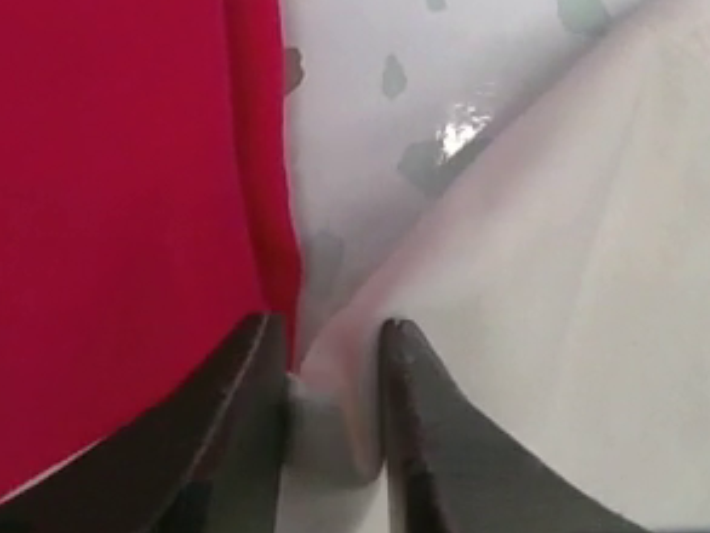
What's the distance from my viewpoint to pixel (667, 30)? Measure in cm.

The camera is 18 cm from pixel (667, 30).

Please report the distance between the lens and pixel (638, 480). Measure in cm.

Somewhere near 20 cm.

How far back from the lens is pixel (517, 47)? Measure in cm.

Roughly 18 cm from the viewpoint.

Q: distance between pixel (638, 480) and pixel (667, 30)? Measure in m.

They're about 0.09 m apart.

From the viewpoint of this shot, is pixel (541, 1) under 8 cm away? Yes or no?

No

